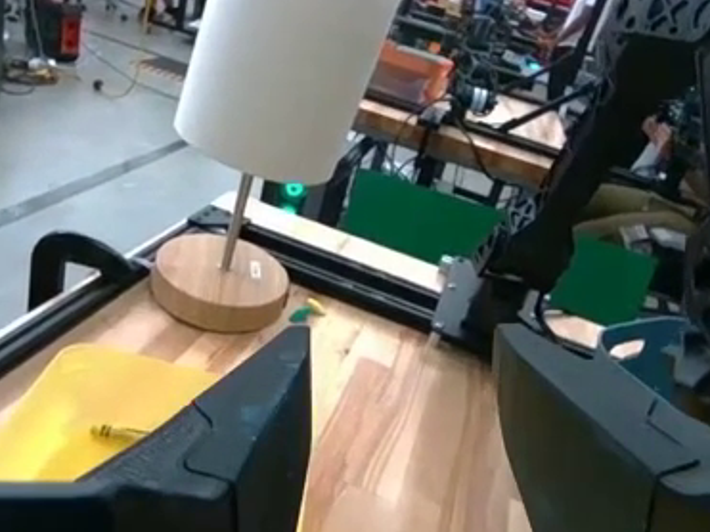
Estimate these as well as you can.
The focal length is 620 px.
The point at [592, 228] is at a depth of 1.68 metres.
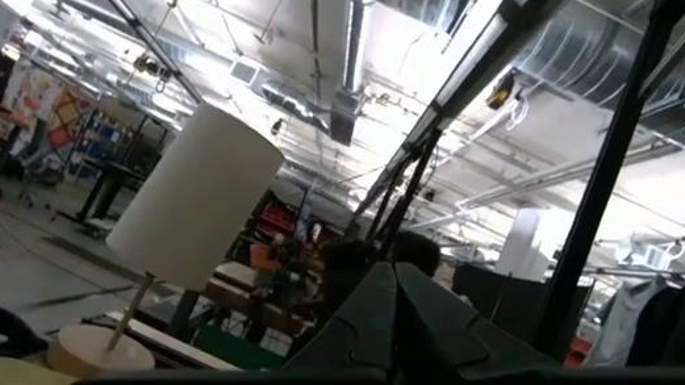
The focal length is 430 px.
The point at [651, 126] is at a depth of 2.50 metres.
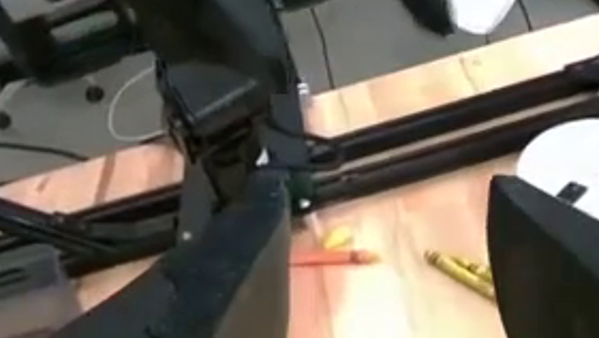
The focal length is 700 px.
The point at [129, 302] is at a depth of 0.07 metres.
